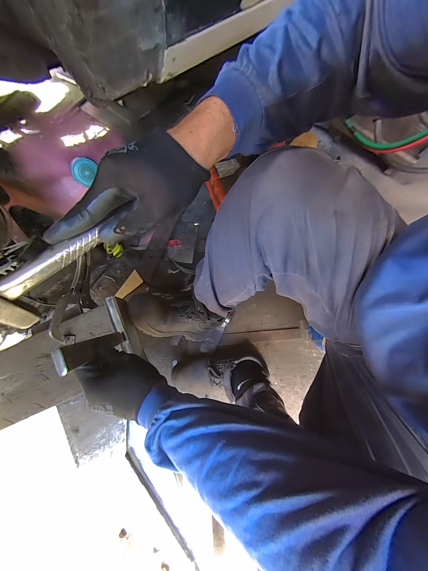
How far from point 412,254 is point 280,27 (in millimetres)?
269

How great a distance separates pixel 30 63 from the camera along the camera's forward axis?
0.452 m

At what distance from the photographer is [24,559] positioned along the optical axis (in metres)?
1.028

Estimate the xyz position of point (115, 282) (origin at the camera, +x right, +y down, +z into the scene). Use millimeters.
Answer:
(-382, -11, 750)

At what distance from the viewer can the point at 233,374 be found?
534 mm

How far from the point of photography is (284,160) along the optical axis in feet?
0.775

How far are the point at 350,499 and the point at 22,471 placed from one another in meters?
2.099

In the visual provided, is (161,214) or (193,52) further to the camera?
(193,52)

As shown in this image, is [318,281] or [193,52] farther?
[193,52]

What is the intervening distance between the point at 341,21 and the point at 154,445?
486 millimetres

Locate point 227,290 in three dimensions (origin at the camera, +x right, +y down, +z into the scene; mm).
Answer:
(28, 10, 402)

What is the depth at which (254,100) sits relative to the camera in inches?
7.52

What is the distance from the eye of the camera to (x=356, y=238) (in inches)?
10.93

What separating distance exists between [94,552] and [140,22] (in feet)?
7.778

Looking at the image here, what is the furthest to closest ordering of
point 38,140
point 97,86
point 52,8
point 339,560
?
point 38,140 → point 97,86 → point 52,8 → point 339,560

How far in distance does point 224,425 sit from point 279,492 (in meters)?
0.074

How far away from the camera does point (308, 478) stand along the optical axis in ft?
0.544

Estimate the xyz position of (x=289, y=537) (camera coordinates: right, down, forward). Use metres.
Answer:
(0.056, 0.188, 0.144)

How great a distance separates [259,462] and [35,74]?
34.93 inches

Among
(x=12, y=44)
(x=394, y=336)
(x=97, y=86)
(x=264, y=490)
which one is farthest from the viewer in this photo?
(x=12, y=44)

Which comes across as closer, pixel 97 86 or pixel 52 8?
pixel 52 8

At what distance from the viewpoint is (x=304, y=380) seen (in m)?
0.659

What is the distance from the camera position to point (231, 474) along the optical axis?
18.5 centimetres
